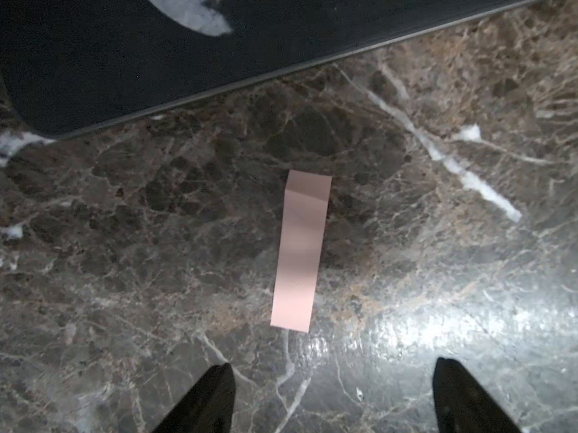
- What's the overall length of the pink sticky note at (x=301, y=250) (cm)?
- The estimate for the length of the pink sticky note at (x=301, y=250) is 7.2 centimeters.
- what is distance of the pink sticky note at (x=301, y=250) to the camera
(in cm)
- The photo places the pink sticky note at (x=301, y=250) at a depth of 13.9 centimeters.
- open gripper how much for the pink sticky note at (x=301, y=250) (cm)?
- From the image, the width of the pink sticky note at (x=301, y=250) is estimated at 2.0 centimeters.
